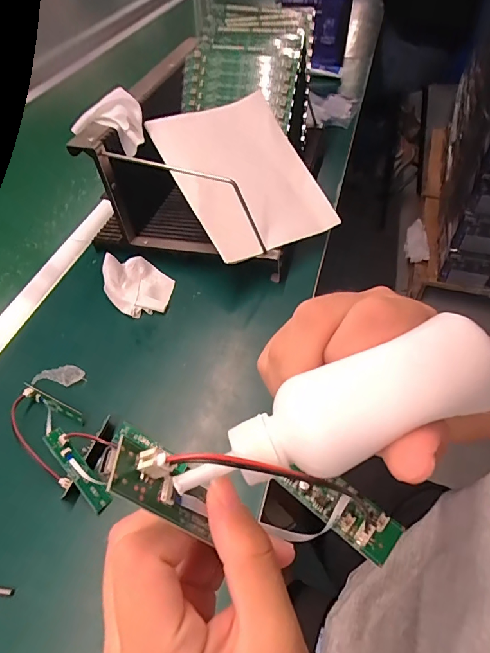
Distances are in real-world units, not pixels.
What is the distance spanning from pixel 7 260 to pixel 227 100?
415 mm

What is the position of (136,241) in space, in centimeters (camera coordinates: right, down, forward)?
(-15.5, -12.1, 57.5)

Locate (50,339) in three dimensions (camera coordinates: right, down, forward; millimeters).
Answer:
(-239, 15, 498)

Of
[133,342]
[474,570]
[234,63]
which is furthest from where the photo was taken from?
[234,63]

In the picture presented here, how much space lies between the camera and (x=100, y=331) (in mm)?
503

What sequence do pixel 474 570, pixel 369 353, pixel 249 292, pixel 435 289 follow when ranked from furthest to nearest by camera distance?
1. pixel 435 289
2. pixel 249 292
3. pixel 474 570
4. pixel 369 353

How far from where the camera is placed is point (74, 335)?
1.638 ft

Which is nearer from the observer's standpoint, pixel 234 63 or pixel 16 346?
pixel 16 346

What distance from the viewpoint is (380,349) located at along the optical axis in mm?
129

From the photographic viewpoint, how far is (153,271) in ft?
1.836

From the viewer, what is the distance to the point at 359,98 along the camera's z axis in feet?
3.091

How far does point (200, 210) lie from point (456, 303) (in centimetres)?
121.0

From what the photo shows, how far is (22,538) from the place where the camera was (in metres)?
0.357

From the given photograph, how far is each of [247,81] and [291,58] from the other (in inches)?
2.87

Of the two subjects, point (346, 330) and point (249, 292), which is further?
point (249, 292)

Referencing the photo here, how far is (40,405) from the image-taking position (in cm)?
43.1

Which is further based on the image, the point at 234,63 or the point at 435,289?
the point at 435,289

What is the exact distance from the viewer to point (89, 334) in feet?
1.640

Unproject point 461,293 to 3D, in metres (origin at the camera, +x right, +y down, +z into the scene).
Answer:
(0.751, -0.115, 1.403)

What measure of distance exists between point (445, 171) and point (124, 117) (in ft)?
5.940

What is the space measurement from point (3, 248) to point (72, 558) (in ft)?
1.566

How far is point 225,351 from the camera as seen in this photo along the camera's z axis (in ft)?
1.593

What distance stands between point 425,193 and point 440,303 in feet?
2.211
